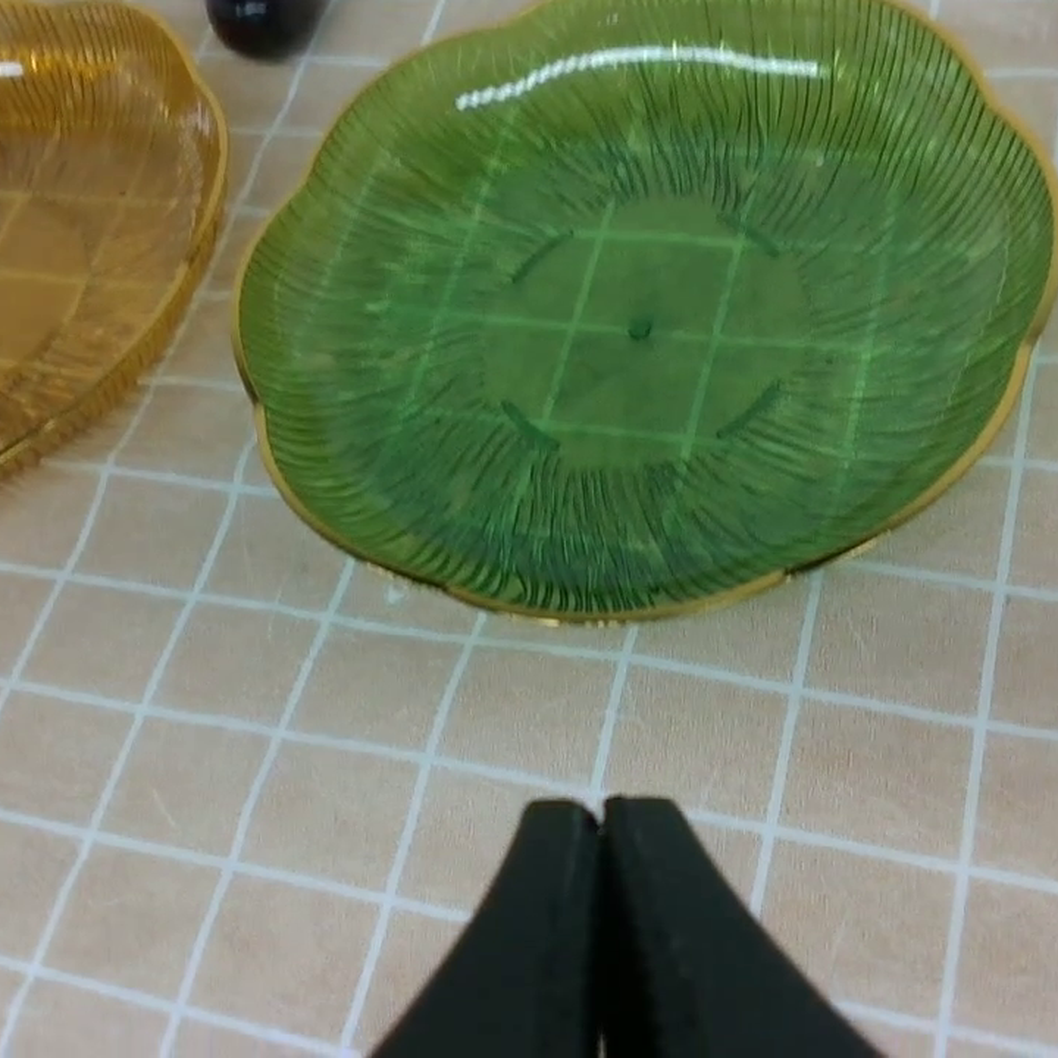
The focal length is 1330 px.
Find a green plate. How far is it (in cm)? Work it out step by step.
Position in the image: (651, 281)
Edges: (237, 310), (1046, 310)
Size in the image = 1046 - 237 = 809 px
Physical size: about 24.1 cm
Depth = focal length * physical size / size in the image = 1330 * 24.1 / 809 = 39.6 cm
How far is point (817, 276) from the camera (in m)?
0.42
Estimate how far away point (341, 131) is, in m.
0.45
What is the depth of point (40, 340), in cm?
50.5
